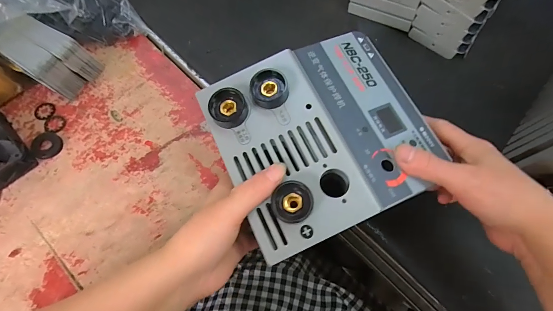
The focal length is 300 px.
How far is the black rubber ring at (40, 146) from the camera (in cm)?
33.5
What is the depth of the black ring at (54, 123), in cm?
34.8
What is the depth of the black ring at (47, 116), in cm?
35.3
